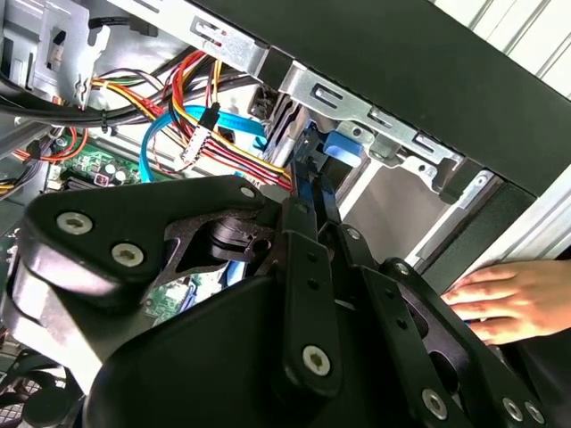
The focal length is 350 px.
Tell me how far into the scene the spot at (152, 253) sits, measured from the camera.
7.3 centimeters
If I'm looking through this camera, how far away is the spot at (29, 179)?
29.7 centimeters
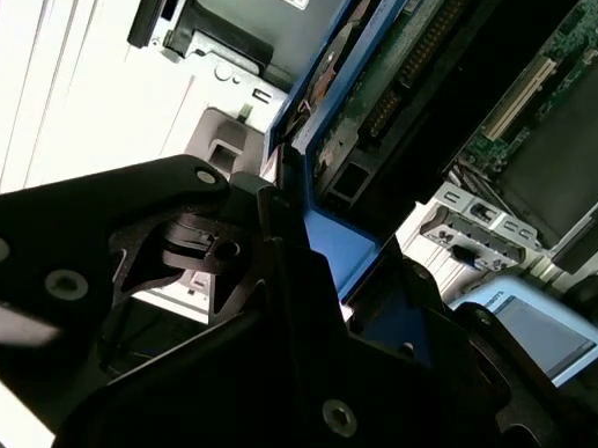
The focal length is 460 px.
Tell me how far into the scene the spot at (452, 248) sits, measured from the camera.
39.5 centimeters
If I'm looking through this camera, how far away is the spot at (474, 332)?
11.8 centimeters
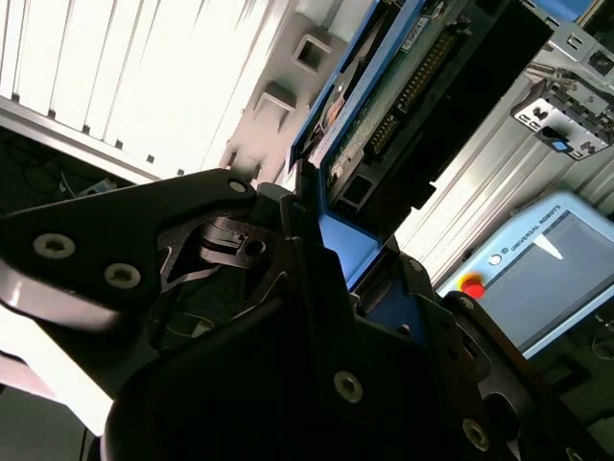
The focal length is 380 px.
Tell me how far into the scene the spot at (609, 349) sits, measured from the camera.
179.5 centimeters
If I'm looking through this camera, how far away is the spot at (66, 234)?
7.0 centimeters
